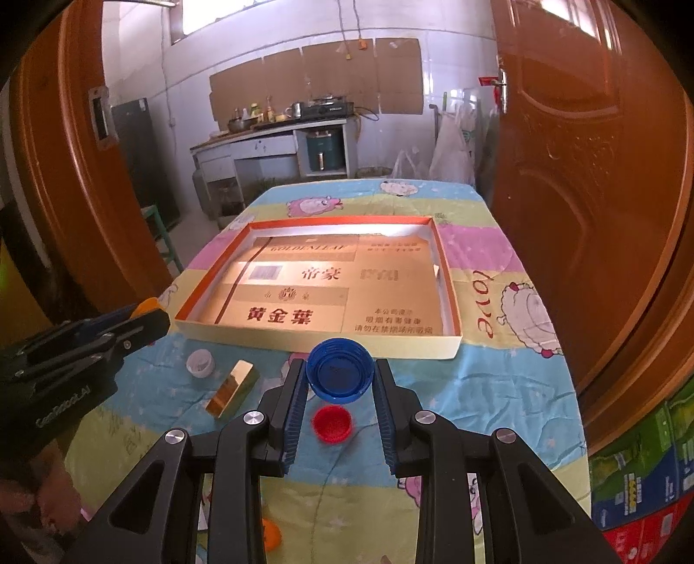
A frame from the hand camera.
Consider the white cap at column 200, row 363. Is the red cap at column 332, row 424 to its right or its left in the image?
right
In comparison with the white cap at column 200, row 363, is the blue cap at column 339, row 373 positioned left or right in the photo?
right
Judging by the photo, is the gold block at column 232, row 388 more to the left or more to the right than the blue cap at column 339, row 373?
left
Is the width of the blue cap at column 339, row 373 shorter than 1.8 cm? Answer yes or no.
No.
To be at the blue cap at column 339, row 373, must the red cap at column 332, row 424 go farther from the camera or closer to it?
closer
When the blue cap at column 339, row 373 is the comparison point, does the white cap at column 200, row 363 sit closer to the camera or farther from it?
farther
